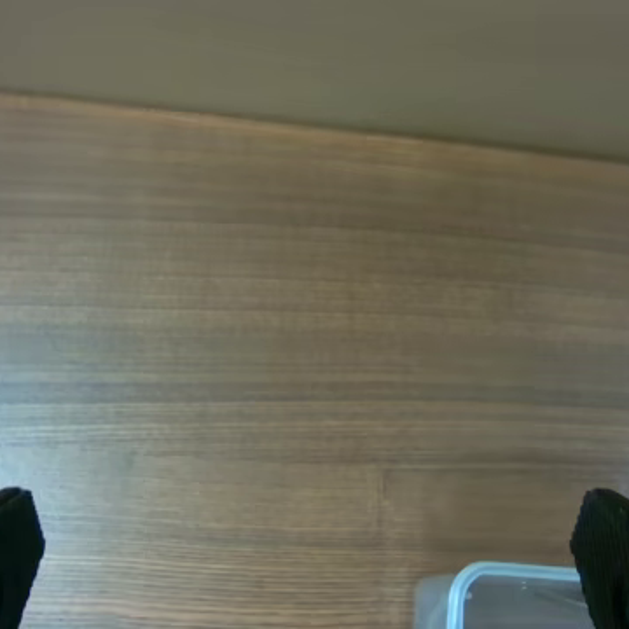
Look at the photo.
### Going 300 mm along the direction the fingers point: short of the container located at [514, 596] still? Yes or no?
no

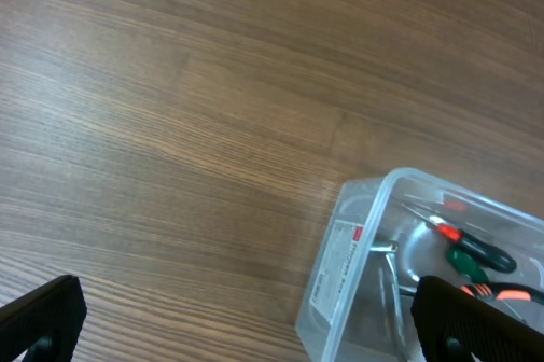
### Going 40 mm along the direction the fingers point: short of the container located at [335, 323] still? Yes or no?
yes

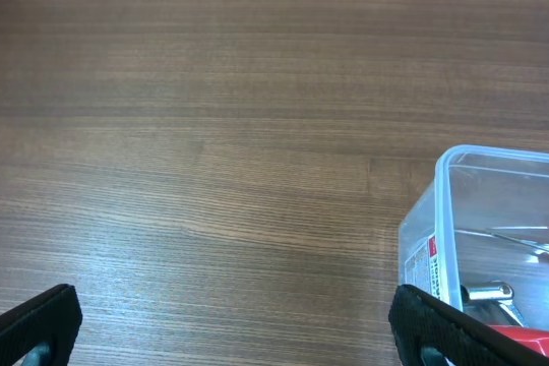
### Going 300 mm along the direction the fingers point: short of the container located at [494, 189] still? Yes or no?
no

